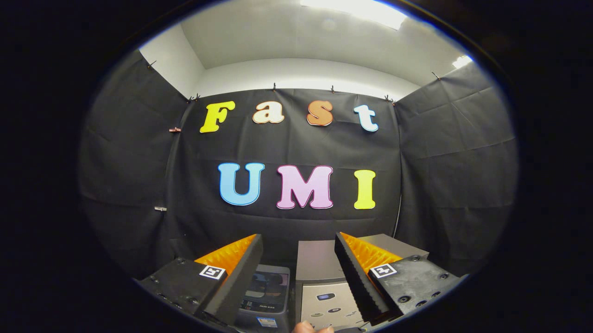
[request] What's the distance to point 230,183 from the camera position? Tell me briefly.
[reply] 0.934 m, roughly.
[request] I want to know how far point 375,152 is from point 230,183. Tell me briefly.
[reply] Around 1.080 m, point to point.
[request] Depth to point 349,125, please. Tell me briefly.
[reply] The depth is 1.101 m.
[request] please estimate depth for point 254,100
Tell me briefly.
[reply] The camera is 1.109 m from point 254,100.
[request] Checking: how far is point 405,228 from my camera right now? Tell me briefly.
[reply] Its depth is about 0.857 m.
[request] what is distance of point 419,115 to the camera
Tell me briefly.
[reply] It's roughly 0.853 m from the lens.
